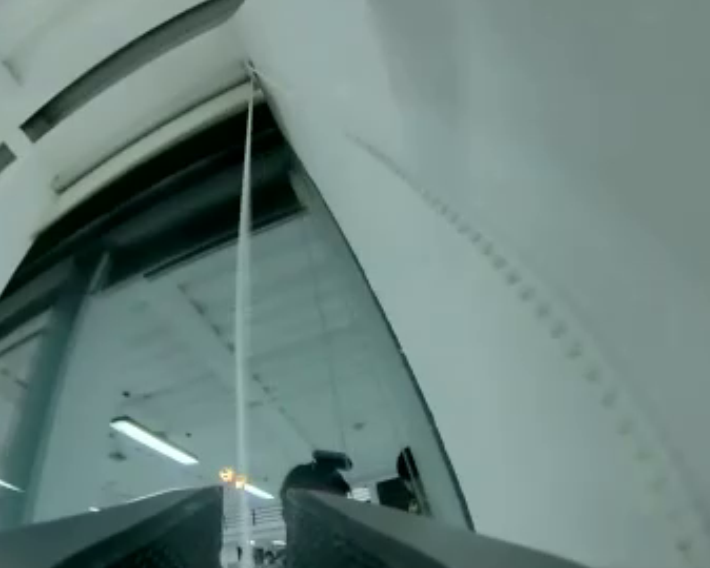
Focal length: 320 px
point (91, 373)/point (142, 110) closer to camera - point (91, 373)
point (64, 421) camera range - 494 millimetres
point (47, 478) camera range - 381 millimetres
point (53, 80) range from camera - 684 millimetres
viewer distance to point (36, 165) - 688 millimetres
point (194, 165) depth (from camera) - 886 millimetres
